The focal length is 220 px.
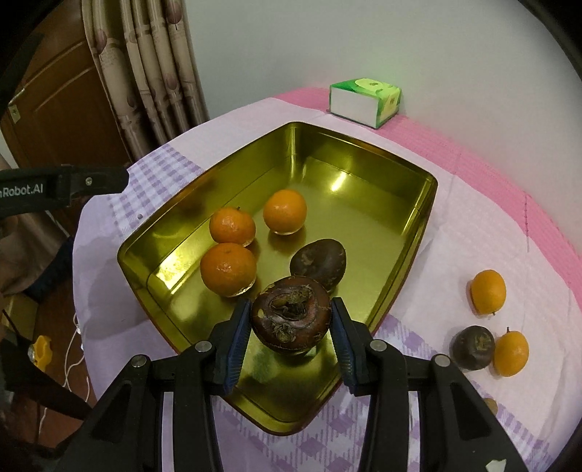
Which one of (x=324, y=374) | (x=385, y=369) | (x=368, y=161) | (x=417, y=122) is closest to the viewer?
(x=385, y=369)

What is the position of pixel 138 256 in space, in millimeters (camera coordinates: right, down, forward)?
(-125, 8, 155)

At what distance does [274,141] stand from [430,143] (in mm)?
275

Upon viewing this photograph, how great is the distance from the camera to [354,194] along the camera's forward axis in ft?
0.730

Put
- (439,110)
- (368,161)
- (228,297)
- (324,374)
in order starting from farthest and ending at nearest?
(439,110) > (368,161) > (228,297) > (324,374)

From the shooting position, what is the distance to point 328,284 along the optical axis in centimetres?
14.4

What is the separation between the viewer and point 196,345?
7.5 centimetres

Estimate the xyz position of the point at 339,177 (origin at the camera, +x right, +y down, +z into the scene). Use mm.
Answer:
(56, -77, 238)

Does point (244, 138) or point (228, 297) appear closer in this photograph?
point (228, 297)

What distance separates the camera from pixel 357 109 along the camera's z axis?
0.312 meters

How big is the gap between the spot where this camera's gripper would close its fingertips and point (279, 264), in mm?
56

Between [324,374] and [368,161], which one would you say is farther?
[368,161]

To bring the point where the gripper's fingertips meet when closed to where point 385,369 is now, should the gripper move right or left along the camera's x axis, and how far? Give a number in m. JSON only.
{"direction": "right", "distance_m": 0.031}

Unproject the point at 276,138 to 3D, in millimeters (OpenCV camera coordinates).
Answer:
(-14, -119, 226)

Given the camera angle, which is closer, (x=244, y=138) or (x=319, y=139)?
(x=319, y=139)

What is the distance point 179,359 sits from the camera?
66 millimetres

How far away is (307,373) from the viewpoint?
131mm

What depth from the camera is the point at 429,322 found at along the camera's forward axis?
0.144 metres

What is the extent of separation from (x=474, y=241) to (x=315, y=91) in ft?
1.523

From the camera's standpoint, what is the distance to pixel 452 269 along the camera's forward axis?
0.168 meters

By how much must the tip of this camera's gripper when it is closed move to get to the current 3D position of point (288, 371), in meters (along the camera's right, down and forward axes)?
(-0.002, 0.047, 0.003)

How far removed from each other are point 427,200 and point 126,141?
110.8 cm

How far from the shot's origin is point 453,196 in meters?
0.223

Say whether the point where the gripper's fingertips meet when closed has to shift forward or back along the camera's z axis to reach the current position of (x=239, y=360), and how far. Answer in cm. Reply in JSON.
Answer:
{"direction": "back", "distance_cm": 4.7}

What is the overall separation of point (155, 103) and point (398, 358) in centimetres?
112.0

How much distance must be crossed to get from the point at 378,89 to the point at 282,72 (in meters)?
0.343

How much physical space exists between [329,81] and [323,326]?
549mm
